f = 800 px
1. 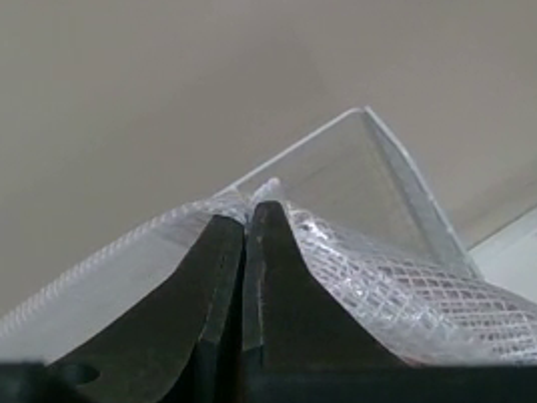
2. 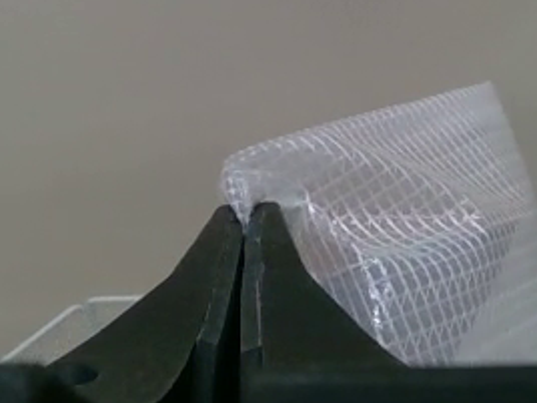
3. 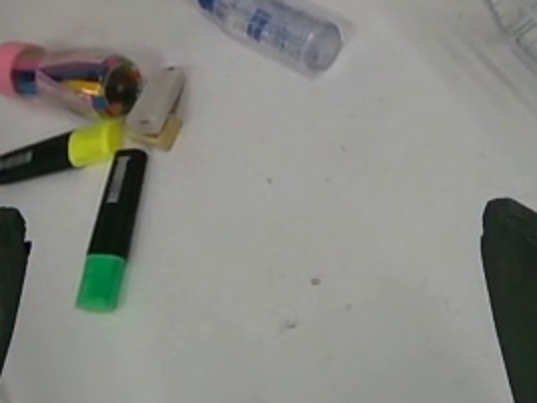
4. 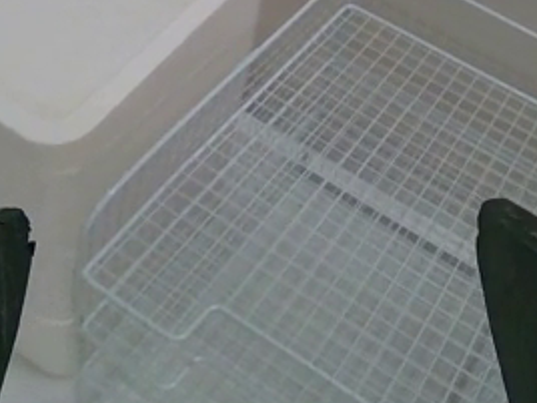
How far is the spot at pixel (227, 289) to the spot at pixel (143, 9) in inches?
Around 10.1 in
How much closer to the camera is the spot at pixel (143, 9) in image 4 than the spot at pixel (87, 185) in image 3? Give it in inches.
2.9 in
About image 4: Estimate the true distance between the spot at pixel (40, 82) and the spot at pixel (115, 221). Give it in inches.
Around 3.3 in
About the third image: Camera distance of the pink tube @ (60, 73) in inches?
Around 20.7 in
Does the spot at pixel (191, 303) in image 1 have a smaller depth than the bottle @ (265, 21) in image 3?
Yes
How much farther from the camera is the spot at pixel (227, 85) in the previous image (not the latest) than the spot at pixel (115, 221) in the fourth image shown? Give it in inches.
3.5 in
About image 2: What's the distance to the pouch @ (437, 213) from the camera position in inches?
Around 6.9 in
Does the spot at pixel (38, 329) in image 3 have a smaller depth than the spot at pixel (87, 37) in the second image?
No
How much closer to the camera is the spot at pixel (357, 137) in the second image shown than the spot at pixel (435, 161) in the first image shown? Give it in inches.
17.8 in
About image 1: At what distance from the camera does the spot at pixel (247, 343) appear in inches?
Around 3.4 in
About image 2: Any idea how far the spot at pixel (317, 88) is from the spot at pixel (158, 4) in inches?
Around 3.6 in
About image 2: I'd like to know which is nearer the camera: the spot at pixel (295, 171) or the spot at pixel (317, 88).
The spot at pixel (295, 171)
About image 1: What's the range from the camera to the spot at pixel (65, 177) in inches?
Around 20.3 in
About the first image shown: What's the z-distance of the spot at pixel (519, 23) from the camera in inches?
Around 22.6 in
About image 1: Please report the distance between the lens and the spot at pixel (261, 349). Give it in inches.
Around 3.2 in
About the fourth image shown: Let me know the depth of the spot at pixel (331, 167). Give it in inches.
Around 28.4 in
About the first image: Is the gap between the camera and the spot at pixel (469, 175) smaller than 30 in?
Yes
